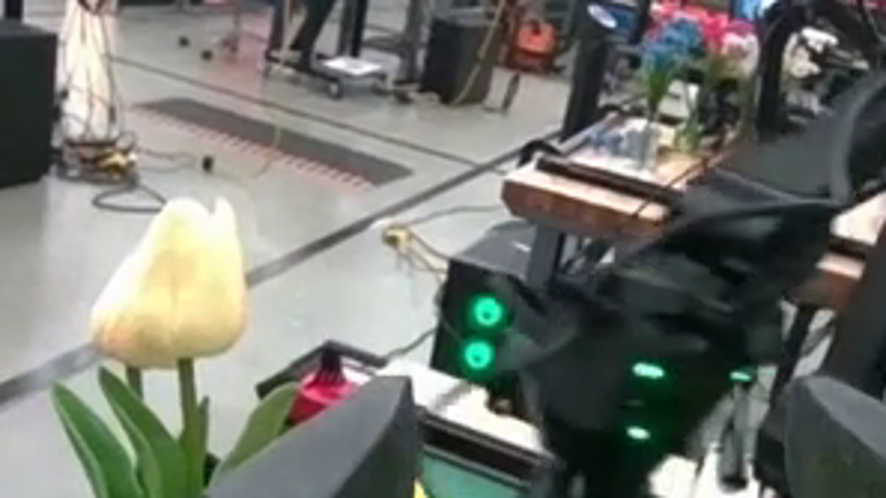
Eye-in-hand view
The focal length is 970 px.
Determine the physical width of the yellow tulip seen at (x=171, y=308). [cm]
4 cm
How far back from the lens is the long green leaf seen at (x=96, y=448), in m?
0.31 m
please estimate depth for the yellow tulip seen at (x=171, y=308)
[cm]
28 cm
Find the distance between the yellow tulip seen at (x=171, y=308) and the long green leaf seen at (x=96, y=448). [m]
0.07 m
